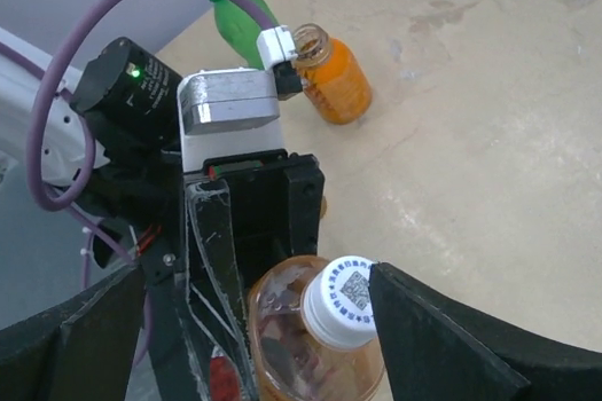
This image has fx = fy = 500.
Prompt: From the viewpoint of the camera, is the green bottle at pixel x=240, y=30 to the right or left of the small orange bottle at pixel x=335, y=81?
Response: left

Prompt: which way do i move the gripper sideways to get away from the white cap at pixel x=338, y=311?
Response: left

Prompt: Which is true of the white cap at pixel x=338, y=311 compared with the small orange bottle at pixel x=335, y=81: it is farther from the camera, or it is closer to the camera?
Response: closer

